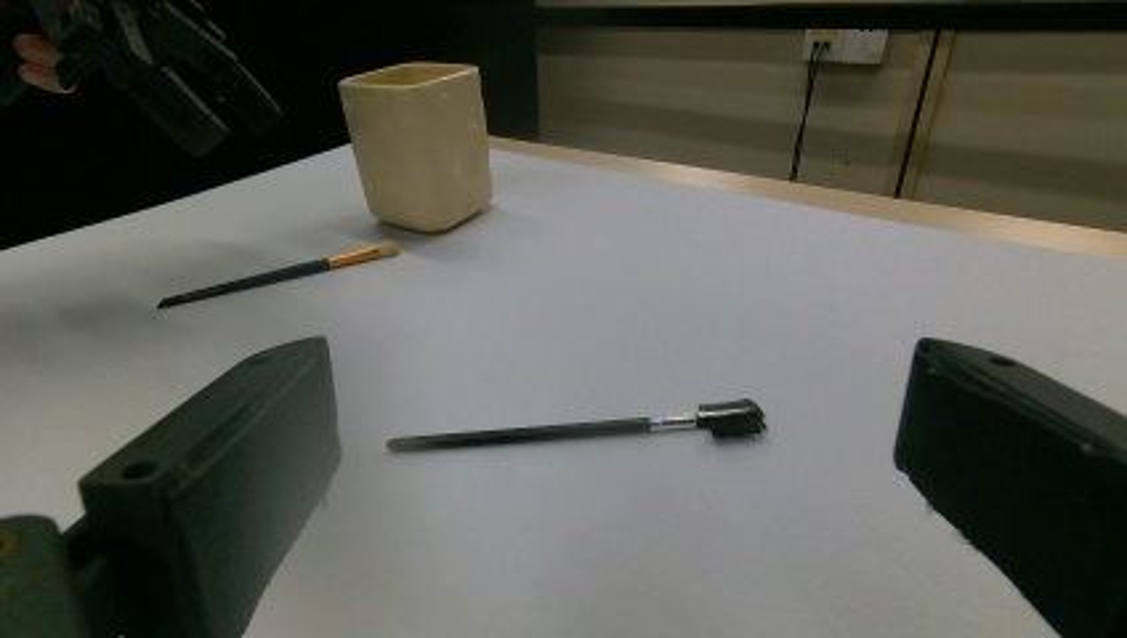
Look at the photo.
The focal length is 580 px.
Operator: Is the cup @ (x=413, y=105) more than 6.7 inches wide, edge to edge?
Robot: No.
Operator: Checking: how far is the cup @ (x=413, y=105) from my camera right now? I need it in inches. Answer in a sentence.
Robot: Its depth is about 15.2 inches.
